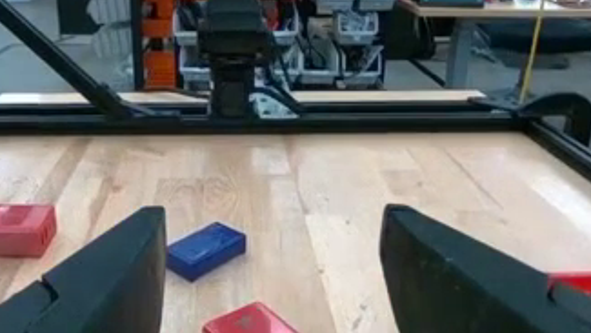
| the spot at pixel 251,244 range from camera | 497 mm |
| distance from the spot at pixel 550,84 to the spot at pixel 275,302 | 3673 mm |
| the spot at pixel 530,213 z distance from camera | 572 mm |
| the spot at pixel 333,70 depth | 2393 mm |
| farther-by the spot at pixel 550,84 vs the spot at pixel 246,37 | 3025 mm |
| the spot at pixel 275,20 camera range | 2302 mm |
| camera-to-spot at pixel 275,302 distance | 426 mm |
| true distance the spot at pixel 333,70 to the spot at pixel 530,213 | 1872 mm |
